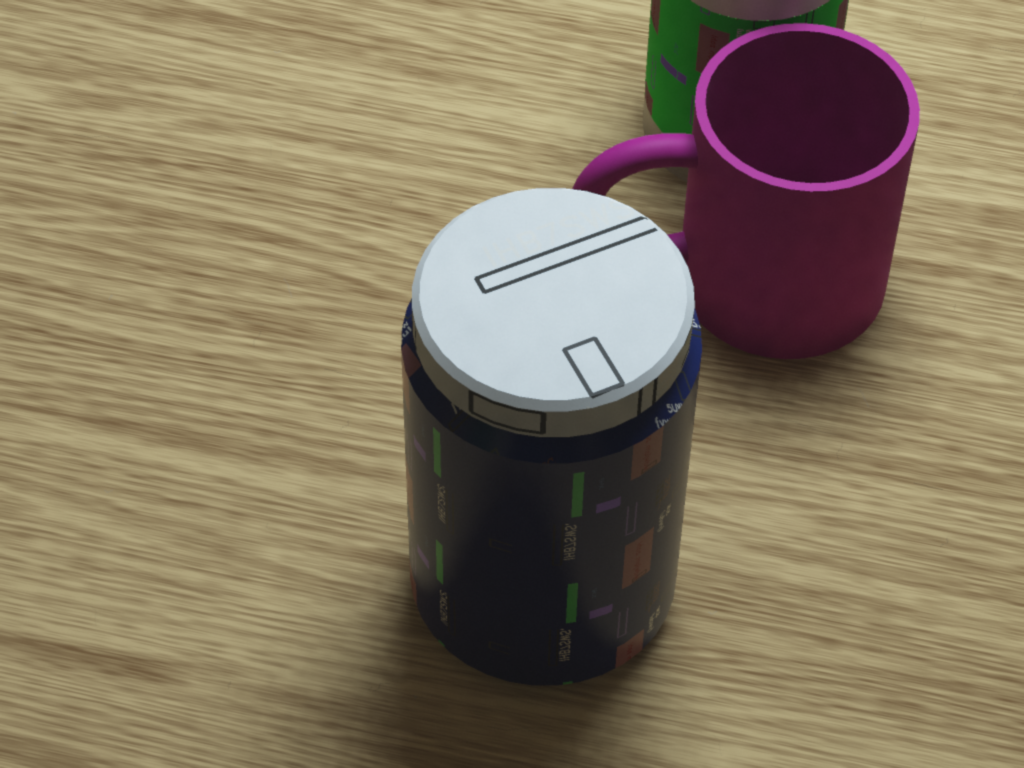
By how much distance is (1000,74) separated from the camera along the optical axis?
0.901 metres

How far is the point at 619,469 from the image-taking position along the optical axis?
67.4 centimetres

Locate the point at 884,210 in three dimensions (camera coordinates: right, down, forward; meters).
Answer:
(0.109, -0.051, 0.787)

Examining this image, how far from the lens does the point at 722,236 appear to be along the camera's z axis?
797 millimetres

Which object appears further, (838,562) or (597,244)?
(838,562)

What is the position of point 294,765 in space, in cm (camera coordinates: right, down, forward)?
(-6.0, 10.6, 74.6)

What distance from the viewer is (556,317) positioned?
666 millimetres

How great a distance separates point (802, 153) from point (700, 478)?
0.377 ft

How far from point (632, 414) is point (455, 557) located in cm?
8.0

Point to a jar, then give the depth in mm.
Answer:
(548,433), 660 mm

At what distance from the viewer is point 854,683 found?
0.763 meters

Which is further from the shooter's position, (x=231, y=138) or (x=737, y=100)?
(x=231, y=138)

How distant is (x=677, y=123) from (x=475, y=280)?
0.653 feet

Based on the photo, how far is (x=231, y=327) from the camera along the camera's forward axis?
0.835 meters

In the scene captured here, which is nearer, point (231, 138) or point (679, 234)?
point (679, 234)

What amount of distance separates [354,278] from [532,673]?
0.160m

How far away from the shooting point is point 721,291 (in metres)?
0.816

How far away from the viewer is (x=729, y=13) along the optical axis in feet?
2.634
